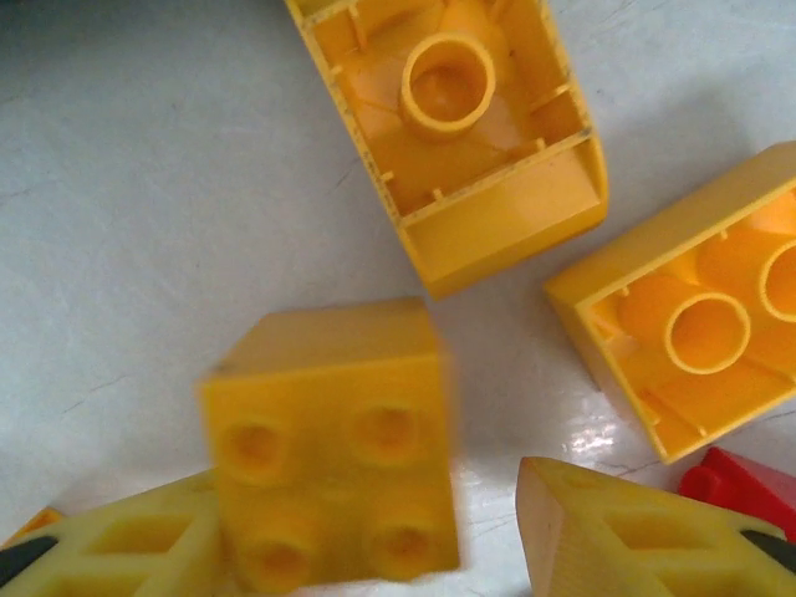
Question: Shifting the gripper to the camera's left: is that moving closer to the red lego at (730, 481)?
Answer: No.

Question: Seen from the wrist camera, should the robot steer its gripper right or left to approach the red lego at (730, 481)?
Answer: Right.

